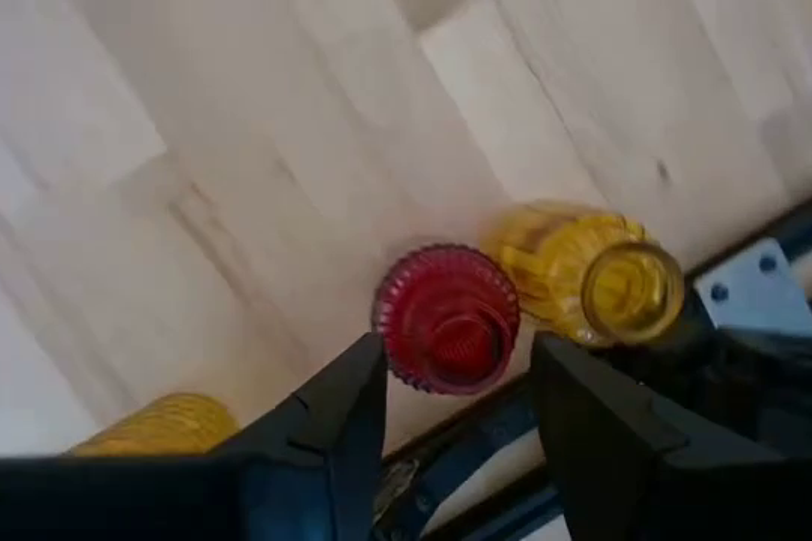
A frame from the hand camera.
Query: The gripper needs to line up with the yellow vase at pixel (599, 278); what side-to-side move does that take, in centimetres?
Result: right 5.1 centimetres
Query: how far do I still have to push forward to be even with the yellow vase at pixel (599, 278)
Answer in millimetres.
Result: approximately 63 millimetres
